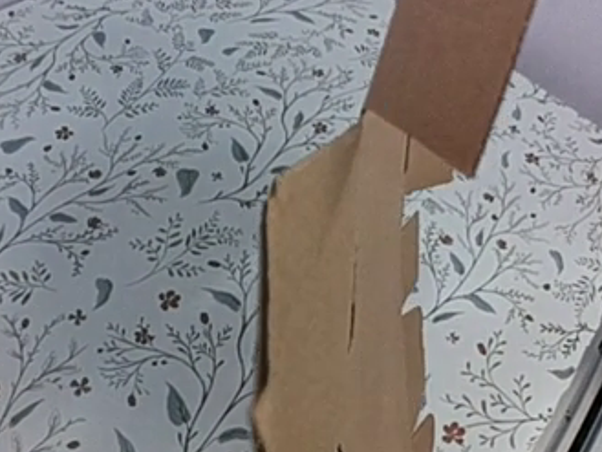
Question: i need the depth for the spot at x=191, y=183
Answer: 0.526 meters from the camera.

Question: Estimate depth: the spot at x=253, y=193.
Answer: Somewhere near 0.532 meters.

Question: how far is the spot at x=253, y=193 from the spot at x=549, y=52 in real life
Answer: Around 0.498 meters, point to point.

